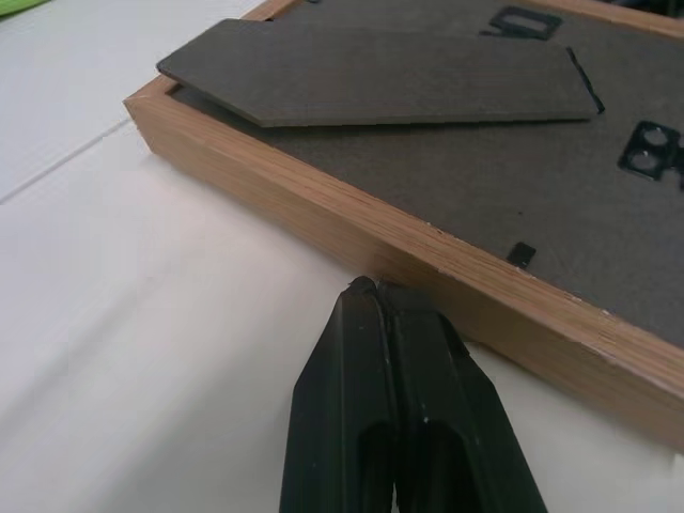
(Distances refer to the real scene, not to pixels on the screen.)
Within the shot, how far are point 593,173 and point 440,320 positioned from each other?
0.070 m

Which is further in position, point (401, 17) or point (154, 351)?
point (401, 17)

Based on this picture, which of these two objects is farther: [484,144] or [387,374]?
[484,144]

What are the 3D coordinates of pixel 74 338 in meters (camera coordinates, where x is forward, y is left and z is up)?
(0.114, 0.073, -0.022)

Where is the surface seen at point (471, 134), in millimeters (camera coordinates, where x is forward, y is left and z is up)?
(117, -36, 35)

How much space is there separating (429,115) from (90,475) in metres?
0.122

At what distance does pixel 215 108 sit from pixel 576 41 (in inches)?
5.03

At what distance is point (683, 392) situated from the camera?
2.90 inches

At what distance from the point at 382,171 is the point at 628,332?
64 millimetres

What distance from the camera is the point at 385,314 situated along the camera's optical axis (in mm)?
73

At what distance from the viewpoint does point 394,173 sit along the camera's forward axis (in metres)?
0.107

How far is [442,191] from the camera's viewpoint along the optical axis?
104 millimetres

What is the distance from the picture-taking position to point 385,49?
5.22 inches

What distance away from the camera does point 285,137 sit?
0.115 m

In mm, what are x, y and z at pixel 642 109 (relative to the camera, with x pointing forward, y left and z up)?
(125, -90, 45)

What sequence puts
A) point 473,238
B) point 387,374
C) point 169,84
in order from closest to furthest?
point 387,374 → point 473,238 → point 169,84

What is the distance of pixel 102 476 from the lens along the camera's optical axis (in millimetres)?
94

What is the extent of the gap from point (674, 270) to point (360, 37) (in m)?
0.109

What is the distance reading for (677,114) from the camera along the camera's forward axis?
12.2 cm

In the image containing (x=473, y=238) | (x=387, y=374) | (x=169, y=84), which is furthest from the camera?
(x=169, y=84)

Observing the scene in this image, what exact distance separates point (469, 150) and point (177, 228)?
0.090 meters

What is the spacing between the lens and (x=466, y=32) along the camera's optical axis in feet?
0.506

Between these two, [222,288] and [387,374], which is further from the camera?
[222,288]
